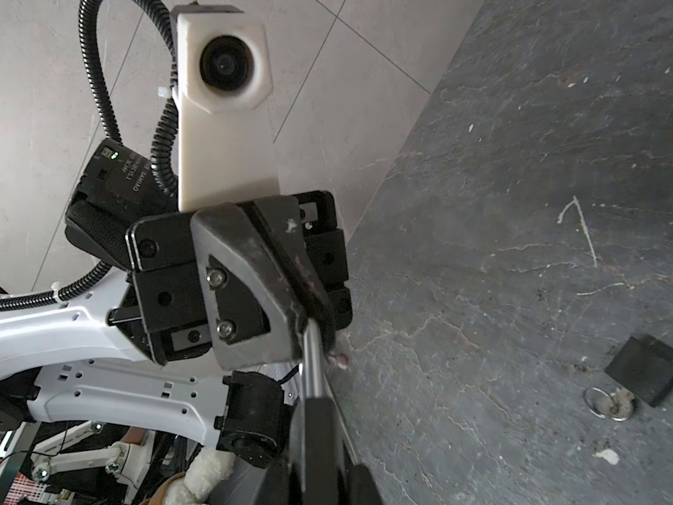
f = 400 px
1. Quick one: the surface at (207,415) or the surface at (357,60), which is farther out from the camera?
The surface at (357,60).
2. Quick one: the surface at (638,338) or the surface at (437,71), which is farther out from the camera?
The surface at (437,71).
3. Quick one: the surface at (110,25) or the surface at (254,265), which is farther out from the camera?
The surface at (110,25).
